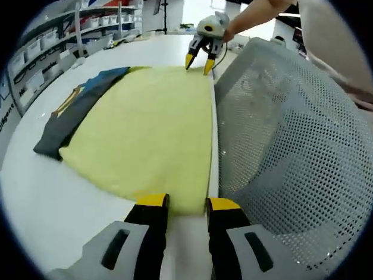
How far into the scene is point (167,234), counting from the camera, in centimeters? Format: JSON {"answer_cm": 9.6}
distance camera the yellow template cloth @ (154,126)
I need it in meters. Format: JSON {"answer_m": 0.181}
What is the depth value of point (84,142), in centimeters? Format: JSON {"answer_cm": 15.6}
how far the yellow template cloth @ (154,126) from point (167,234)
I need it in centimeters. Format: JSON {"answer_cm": 14.2}
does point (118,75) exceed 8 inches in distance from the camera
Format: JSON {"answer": true}
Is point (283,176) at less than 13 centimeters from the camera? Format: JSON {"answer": true}
